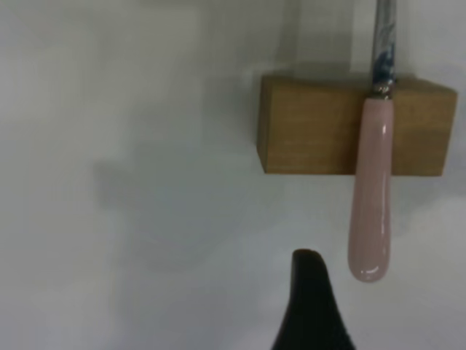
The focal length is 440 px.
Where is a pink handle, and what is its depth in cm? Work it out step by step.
Pixel: (369, 231)
Edge pixels: (368, 281), (373, 99)
Apparent size = √((373 - 368)² + (281 - 99)²) = 182 px
Physical size ≈ 5.8 cm
Depth = focal length · physical size / apparent size = 440 · 5.8 / 182 = 14.0 cm
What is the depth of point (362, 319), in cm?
20.4
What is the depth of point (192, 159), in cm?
17.2
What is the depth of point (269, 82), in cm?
15.2
